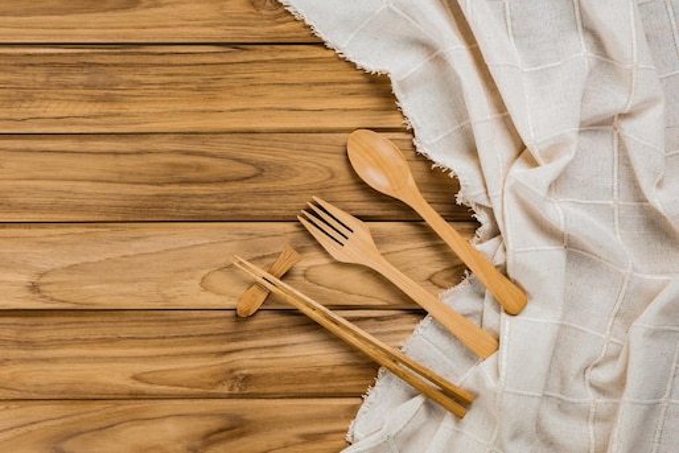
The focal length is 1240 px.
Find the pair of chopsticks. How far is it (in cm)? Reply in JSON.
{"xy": [366, 344], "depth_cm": 100.0}
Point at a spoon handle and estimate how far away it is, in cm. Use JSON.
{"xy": [474, 260], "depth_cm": 99.7}
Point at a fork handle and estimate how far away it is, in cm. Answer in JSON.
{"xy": [439, 309], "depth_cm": 100.2}
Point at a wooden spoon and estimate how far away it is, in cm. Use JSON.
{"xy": [404, 189], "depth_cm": 101.6}
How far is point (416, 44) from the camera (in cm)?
103.3
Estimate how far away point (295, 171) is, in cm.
103.9
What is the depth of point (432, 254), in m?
1.035
